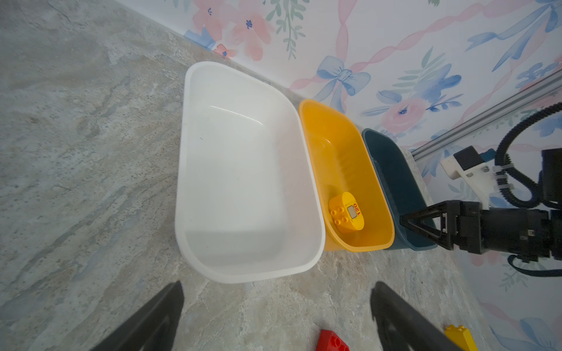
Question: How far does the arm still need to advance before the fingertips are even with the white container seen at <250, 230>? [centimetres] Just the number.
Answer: 13.8

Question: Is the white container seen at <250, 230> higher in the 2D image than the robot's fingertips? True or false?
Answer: true

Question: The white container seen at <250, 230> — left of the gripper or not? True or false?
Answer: true

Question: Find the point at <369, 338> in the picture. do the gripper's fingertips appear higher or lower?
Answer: higher

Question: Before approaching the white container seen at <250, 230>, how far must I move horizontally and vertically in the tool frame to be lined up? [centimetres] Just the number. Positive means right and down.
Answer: -3.0, 8.0

